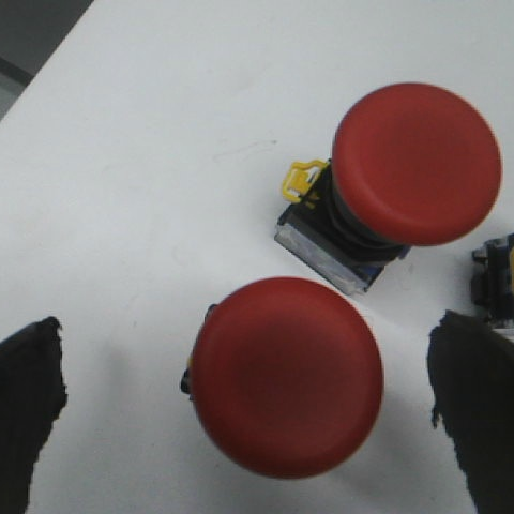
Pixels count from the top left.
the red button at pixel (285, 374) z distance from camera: 0.10 m
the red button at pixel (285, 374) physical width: 0.04 m
